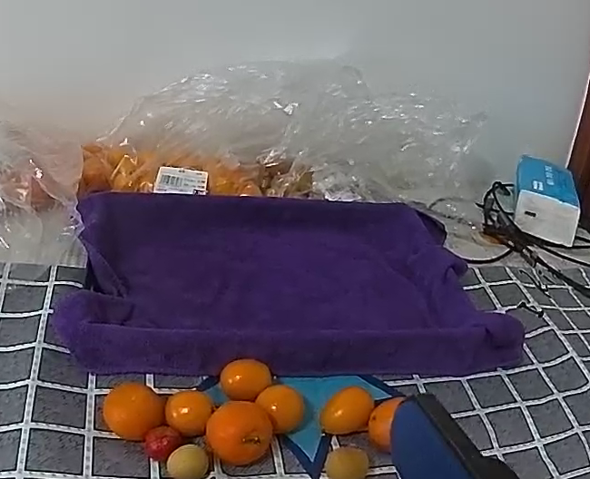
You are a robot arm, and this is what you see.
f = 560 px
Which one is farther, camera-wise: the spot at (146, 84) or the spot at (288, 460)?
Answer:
The spot at (146, 84).
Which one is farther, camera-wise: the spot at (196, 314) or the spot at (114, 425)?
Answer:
The spot at (196, 314).
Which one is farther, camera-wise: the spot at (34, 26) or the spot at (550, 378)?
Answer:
The spot at (34, 26).
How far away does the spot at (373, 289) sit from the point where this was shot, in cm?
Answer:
51.9 cm.
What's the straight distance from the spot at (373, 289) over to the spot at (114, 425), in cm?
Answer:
27.5 cm.
